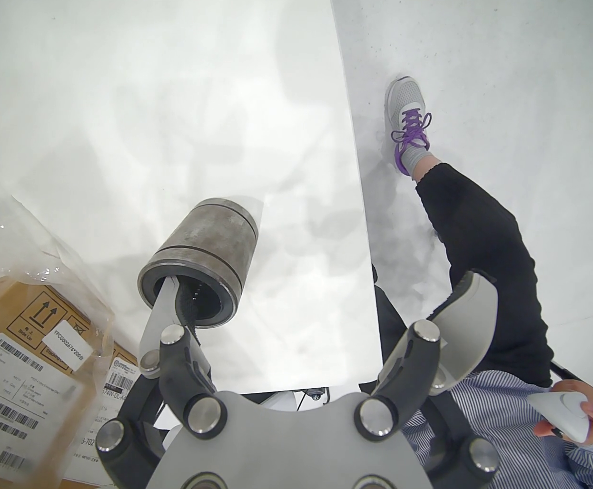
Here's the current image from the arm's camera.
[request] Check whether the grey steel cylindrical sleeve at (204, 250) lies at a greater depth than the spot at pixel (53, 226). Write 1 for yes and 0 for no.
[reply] 0
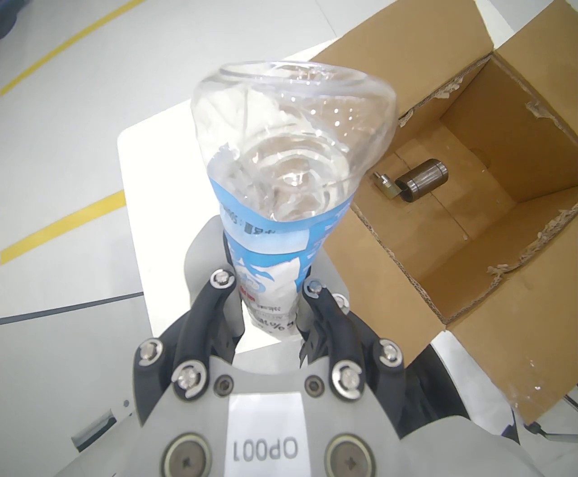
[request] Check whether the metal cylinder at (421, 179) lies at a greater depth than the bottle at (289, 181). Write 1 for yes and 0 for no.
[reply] 1
